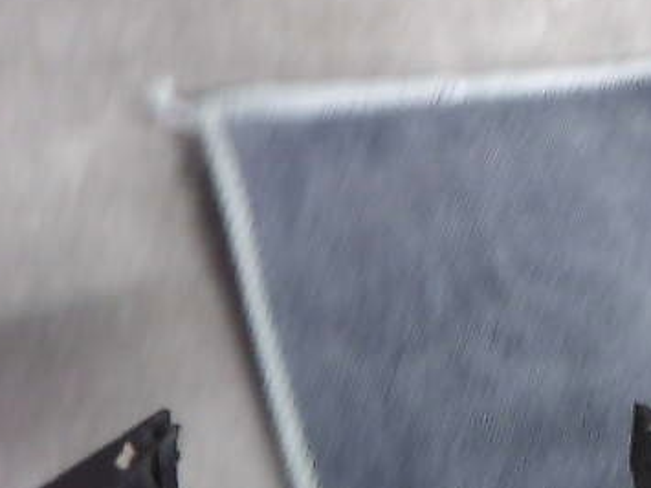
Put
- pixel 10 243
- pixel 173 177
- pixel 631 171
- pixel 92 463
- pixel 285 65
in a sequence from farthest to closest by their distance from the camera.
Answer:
pixel 631 171
pixel 285 65
pixel 173 177
pixel 10 243
pixel 92 463

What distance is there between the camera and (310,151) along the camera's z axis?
0.265m

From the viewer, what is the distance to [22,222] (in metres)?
0.218

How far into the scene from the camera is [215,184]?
0.808ft

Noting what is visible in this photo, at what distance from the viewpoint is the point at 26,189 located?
222 mm

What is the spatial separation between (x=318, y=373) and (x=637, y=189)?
0.170m

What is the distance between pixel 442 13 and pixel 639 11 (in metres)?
0.120

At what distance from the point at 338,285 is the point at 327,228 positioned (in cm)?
1.9

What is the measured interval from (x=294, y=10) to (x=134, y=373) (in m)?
0.134

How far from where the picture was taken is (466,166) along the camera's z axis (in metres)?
0.294

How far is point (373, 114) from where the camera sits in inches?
11.11

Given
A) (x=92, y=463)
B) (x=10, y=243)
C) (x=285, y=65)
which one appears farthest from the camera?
(x=285, y=65)

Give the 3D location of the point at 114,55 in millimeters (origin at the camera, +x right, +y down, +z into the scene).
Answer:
(-60, -54, 246)

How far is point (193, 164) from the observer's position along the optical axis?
0.804 feet

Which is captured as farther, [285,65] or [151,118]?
[285,65]

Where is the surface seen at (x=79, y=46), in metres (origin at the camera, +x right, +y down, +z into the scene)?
(-0.068, -0.055, 0.242)

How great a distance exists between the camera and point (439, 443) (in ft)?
0.815

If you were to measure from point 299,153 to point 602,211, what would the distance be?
0.130 m

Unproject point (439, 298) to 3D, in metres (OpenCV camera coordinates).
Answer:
(0.037, 0.018, 0.268)

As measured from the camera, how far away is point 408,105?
0.291 meters

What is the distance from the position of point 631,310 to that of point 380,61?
0.133 m

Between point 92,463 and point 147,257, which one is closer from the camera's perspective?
point 92,463
